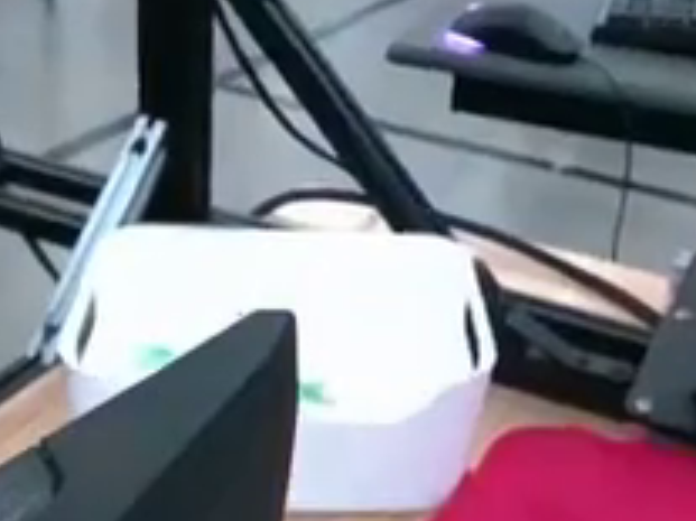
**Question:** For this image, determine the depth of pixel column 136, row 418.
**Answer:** 0.08 m

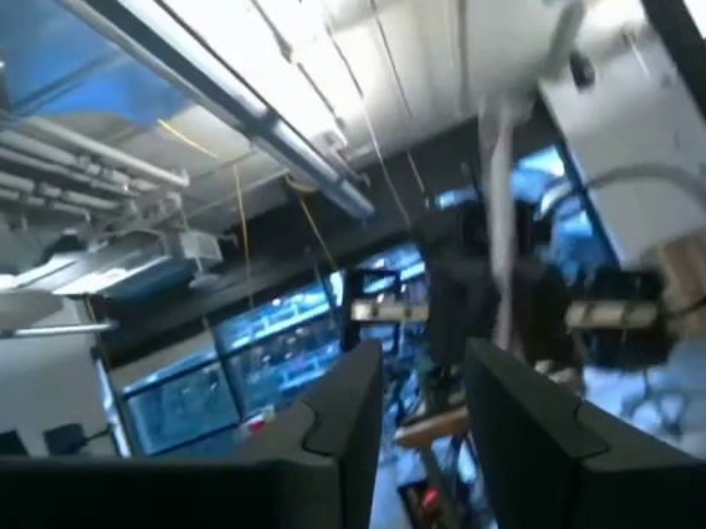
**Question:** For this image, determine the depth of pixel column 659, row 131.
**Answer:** 3.67 m

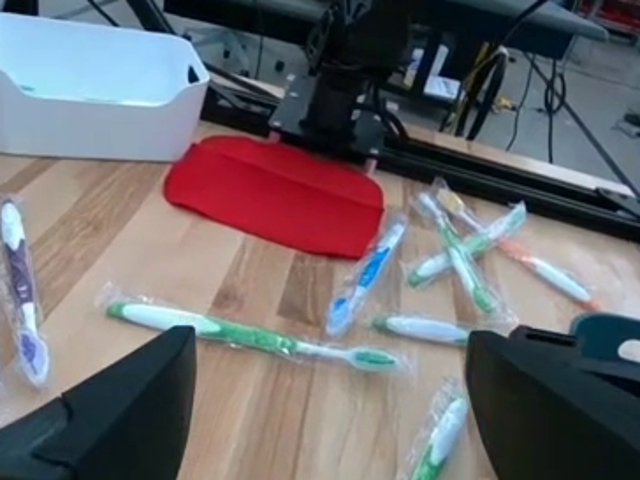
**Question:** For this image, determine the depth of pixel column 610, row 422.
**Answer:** 0.07 m

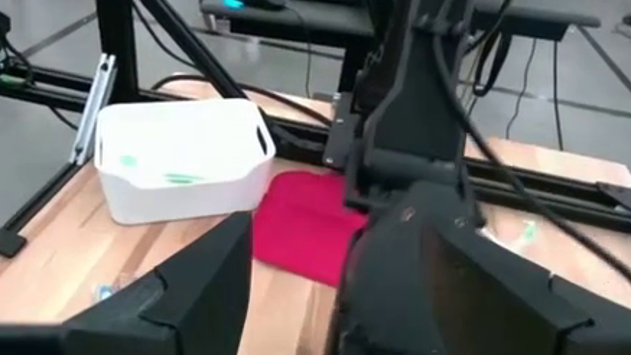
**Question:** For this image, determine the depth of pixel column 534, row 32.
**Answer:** 0.94 m

